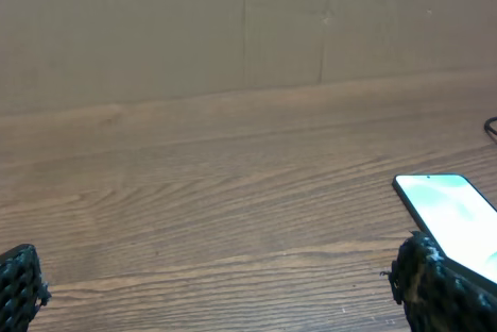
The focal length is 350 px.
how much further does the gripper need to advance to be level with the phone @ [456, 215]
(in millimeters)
189 millimeters
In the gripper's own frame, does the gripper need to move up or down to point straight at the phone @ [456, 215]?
Down
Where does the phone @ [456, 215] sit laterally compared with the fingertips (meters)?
Right: 0.232 meters
